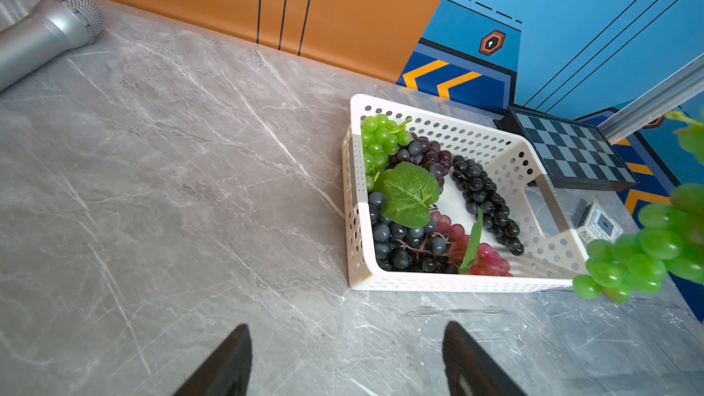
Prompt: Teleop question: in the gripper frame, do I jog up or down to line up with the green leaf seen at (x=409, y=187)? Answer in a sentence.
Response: In the gripper frame, the vertical direction toward the green leaf seen at (x=409, y=187) is down.

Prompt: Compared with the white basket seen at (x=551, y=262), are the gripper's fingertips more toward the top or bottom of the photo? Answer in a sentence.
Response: The gripper's fingertips are nearer the bottom of the photo than the white basket seen at (x=551, y=262).

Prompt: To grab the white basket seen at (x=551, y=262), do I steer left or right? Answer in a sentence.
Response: To bring the tool in line with the white basket seen at (x=551, y=262), nudge it right.

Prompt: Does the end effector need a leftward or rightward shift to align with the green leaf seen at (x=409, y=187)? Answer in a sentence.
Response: Measured against the claw, the green leaf seen at (x=409, y=187) lies right.

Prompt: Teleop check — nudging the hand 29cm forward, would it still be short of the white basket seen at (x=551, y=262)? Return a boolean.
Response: false

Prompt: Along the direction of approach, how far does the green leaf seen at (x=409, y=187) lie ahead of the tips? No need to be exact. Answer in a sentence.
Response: To be level with the green leaf seen at (x=409, y=187), the gripper must still advance 20cm.

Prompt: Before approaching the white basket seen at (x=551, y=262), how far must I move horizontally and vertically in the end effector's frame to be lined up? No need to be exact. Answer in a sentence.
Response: To line the gripper up with the white basket seen at (x=551, y=262) in its own frame, it should move 27cm to the right and 15cm down.

